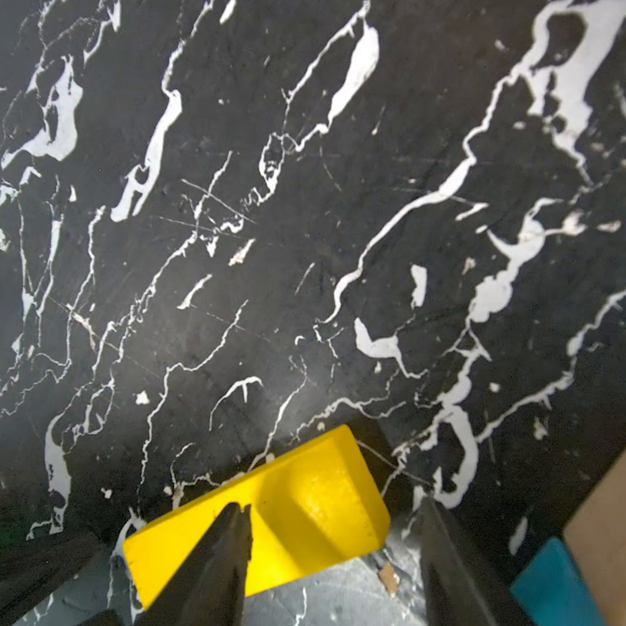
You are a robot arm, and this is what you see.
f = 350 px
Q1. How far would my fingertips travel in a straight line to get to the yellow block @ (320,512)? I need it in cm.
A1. Looks like 0.5 cm.

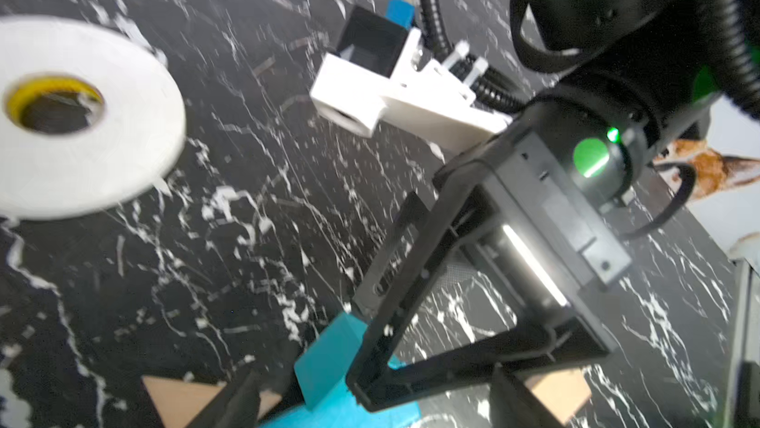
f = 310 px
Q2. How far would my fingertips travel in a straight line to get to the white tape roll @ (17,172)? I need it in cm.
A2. Looks like 19.7 cm.

